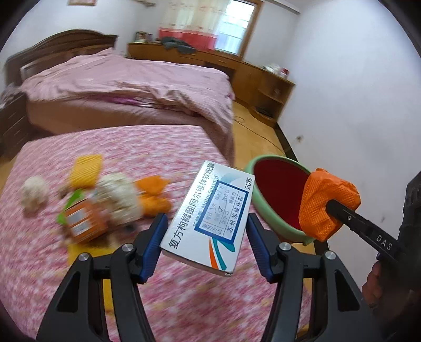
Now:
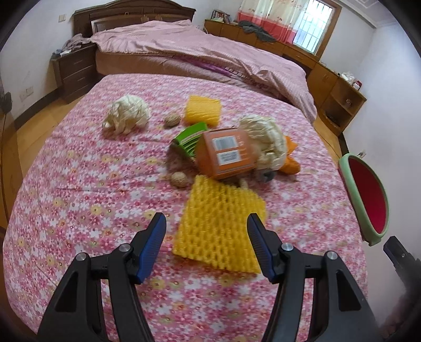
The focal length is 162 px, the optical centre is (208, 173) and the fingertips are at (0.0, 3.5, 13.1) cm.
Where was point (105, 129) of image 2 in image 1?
[23, 209]
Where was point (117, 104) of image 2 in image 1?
[23, 190]
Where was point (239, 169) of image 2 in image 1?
[93, 234]
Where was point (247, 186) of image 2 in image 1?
[115, 240]
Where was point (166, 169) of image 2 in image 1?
[62, 237]
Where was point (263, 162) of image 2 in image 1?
[115, 220]
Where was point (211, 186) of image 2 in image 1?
[79, 250]
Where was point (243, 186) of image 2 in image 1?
[110, 241]
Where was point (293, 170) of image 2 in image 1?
[162, 210]
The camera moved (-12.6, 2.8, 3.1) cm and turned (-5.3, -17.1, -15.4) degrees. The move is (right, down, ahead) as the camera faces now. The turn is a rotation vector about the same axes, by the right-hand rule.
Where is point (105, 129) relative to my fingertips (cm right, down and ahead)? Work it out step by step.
In image 1: (23, 209)
Lens distortion: too large to triangulate
Depth ≈ 18.8 cm
Right of the camera ≈ -14.5 cm
Down from the camera ≈ -6.3 cm
Offset = (right, down, depth) − fingertips = (-14.5, -6.3, 18.8) − (0.0, 3.5, 13.1) = (-14.5, -9.8, 5.7) cm
Between the fingers? no
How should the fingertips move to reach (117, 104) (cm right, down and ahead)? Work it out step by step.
In image 1: (23, 190)
Lens distortion: too large to triangulate
Depth ≈ 17.4 cm
Right of the camera ≈ -12.0 cm
Down from the camera ≈ -9.1 cm
Offset = (right, down, depth) − fingertips = (-12.0, -9.1, 17.4) − (0.0, 3.5, 13.1) = (-12.0, -12.6, 4.3) cm
Between the fingers? no
